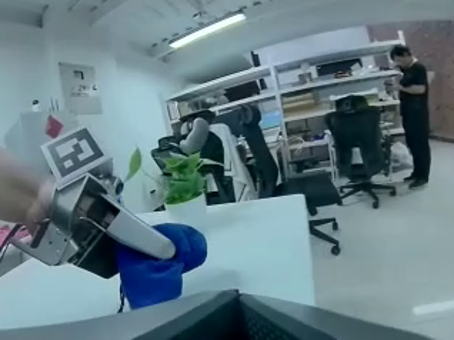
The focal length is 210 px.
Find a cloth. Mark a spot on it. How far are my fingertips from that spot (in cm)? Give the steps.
Where the fingertips would meet: pixel (227, 285), depth ≈ 10.7 cm
Cloth: pixel (156, 266), depth ≈ 20.5 cm
Forward = object depth − fingertip depth = 20.5 − 10.7 = 9.8 cm
Right of the fingertips ≈ -8.0 cm
Down from the fingertips ≈ 3.2 cm
Straight-line distance = √(forward² + right² + down²) = √(9.8² + (-8.0)² + 3.2²) = 13.0 cm
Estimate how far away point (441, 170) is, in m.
2.326
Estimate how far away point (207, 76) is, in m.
4.419
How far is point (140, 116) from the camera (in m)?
2.955
